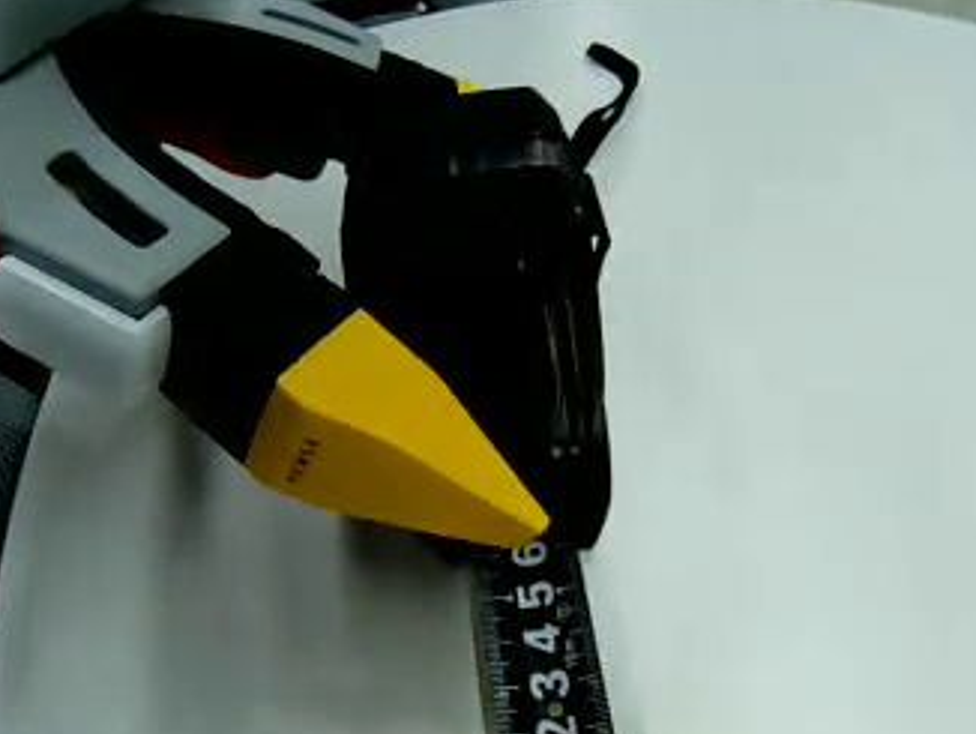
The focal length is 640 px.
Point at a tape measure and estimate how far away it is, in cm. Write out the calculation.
Pixel: (543, 681)
Edges: (487, 703), (601, 680)
Size in the image = sqrt((601 - 487)^2 + (703 - 680)^2) = 116 px
Actual size ≈ 2.2 cm
Distance = focal length * actual size / size in the image = 640 * 2.2 / 116 = 12.1 cm
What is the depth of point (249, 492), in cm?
16.9
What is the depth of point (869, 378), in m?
0.168
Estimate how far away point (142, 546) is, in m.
0.162
